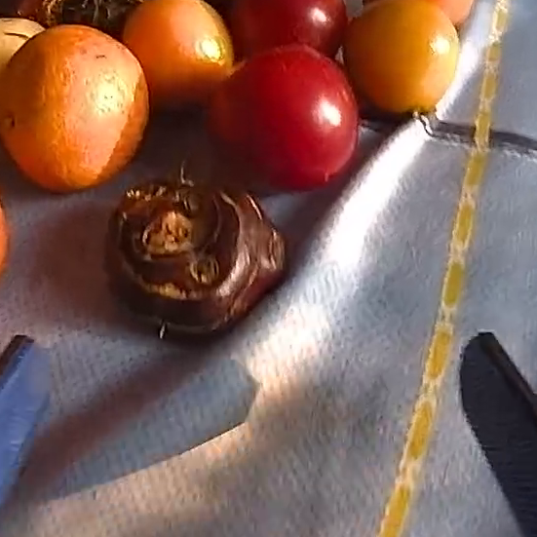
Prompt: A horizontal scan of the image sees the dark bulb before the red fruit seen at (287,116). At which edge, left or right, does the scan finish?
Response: Right.

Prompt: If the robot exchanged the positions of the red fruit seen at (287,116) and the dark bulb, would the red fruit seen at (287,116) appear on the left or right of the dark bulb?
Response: Left.

